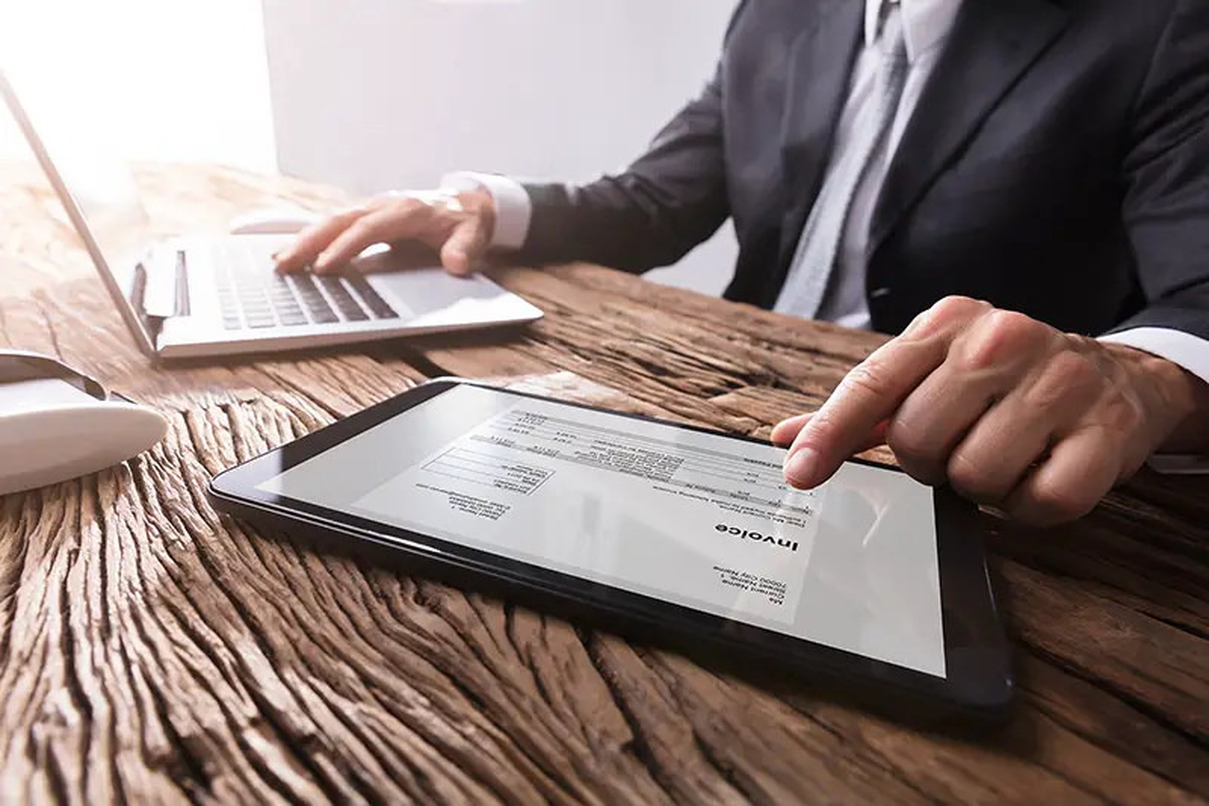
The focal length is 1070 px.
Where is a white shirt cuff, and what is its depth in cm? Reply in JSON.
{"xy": [504, 201], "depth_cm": 76.8}
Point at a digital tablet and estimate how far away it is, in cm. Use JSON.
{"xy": [652, 537], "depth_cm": 35.6}
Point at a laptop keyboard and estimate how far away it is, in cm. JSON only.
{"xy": [289, 295], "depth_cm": 62.5}
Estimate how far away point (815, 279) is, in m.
0.881
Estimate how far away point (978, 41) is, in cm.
72.5
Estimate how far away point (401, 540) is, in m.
0.351
